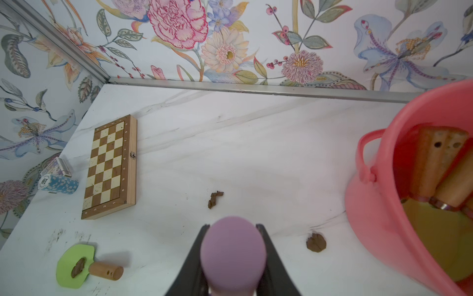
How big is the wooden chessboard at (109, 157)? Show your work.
True size ≈ 24.0 cm
Edge pixels: (108, 213), (110, 122)
Apparent size = √((110 - 108)² + (213 - 122)²) = 91 px
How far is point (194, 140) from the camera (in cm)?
43.0
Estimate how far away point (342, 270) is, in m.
0.26
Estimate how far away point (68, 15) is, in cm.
45.2
